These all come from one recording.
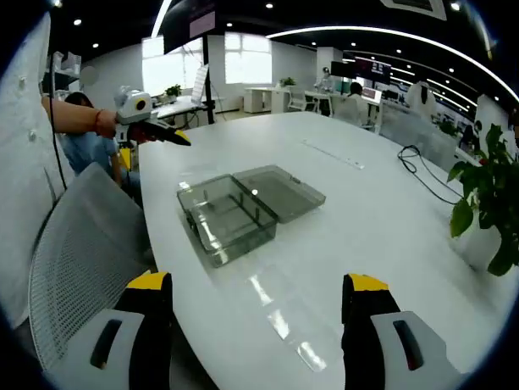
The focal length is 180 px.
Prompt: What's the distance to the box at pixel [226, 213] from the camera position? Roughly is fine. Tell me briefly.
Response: I'd estimate 33cm.

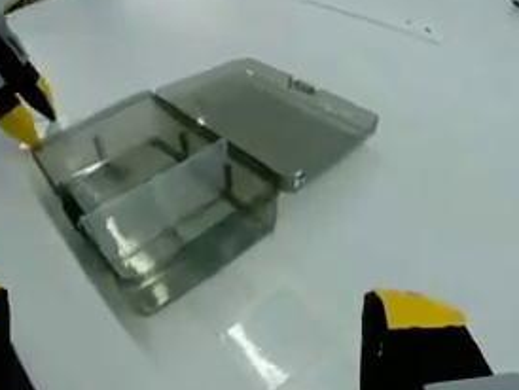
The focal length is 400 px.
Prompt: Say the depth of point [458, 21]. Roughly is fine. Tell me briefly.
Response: Depth: 54cm.

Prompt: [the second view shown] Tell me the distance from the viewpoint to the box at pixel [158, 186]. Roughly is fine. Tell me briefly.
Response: 25cm, roughly.

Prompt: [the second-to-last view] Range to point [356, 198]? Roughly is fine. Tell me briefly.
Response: Somewhere near 37cm.

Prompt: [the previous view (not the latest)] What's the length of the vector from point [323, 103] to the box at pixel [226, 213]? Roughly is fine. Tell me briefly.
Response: approx 407cm

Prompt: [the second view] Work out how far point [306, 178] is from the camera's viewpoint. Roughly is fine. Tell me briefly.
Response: Approximately 27cm.

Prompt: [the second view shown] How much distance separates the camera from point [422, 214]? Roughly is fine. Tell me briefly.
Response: About 28cm from the camera.

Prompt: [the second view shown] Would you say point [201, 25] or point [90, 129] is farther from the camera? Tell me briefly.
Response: Point [201, 25] sits farther back.

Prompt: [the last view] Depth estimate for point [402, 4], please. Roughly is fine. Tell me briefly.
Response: I'd estimate 59cm.

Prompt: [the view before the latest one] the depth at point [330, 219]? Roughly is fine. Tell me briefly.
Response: It's 32cm away.

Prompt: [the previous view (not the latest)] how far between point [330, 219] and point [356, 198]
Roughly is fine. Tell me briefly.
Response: Looks like 11cm.

